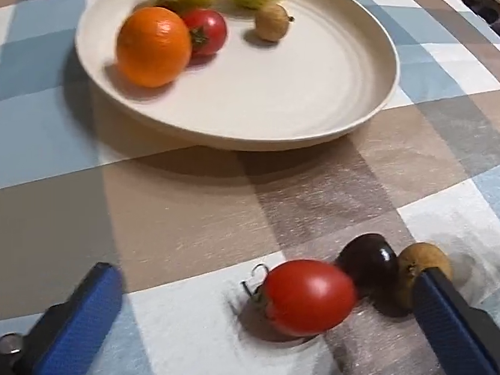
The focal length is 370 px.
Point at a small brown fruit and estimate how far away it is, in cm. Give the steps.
Location: (273, 22)
Opposite edges: (257, 37), (285, 9)
Apparent span = √((285 − 257)² + (37 − 9)²) = 40 px
Physical span ≈ 2.6 cm
Distance = focal length × physical span / apparent span = 370 × 2.6 / 40 = 24.1 cm
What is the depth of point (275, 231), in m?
0.161
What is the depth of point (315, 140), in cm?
16.3
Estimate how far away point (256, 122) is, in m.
0.193
